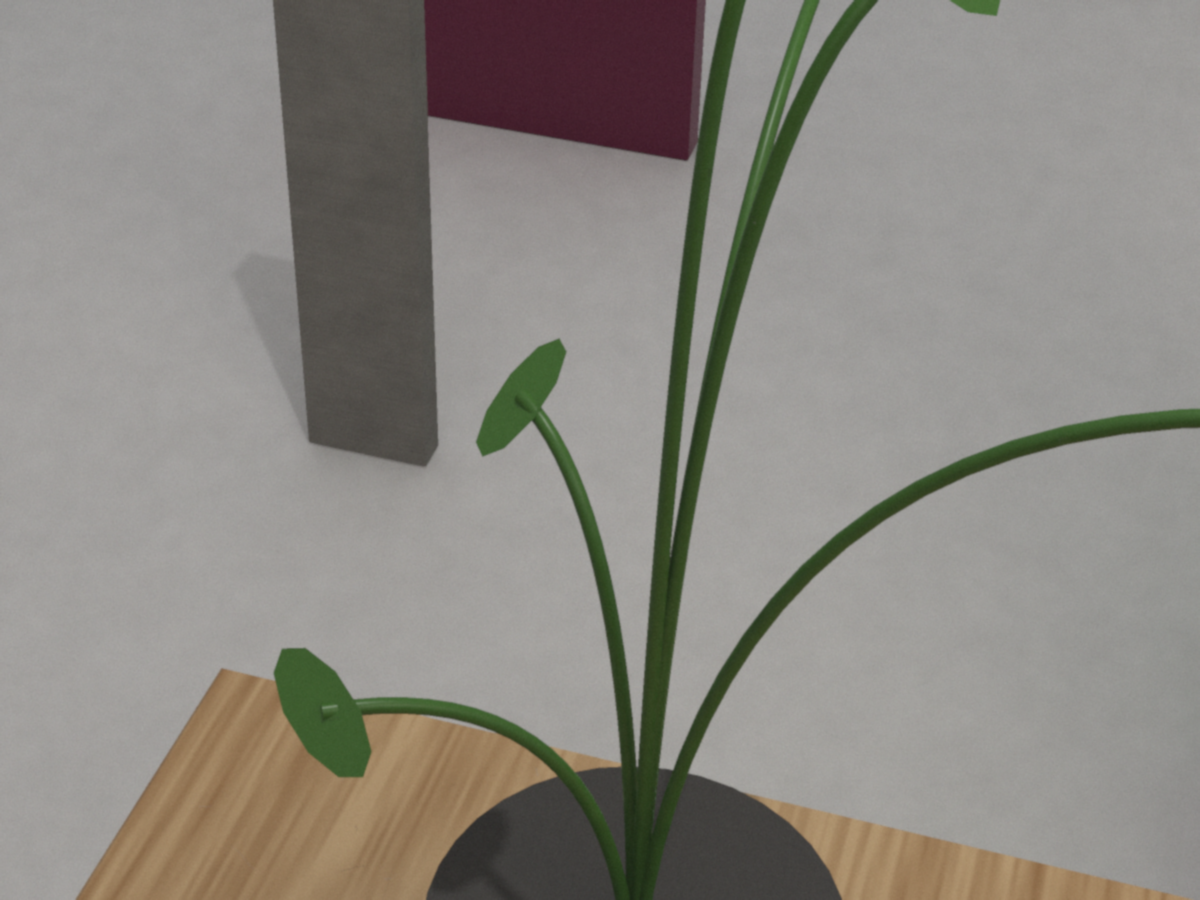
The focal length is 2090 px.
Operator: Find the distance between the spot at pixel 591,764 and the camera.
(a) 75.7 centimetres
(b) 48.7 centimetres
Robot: (a)
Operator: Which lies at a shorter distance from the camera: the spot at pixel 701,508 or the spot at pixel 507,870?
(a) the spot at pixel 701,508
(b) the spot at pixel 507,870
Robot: (b)
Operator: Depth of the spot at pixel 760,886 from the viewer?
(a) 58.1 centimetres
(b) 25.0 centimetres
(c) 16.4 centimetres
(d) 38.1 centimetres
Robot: (a)
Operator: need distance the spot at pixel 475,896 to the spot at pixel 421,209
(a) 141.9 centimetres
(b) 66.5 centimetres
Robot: (a)
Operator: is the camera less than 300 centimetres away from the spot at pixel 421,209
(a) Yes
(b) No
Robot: (a)
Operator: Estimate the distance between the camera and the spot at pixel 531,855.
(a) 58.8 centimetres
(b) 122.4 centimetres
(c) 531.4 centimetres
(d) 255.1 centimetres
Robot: (a)
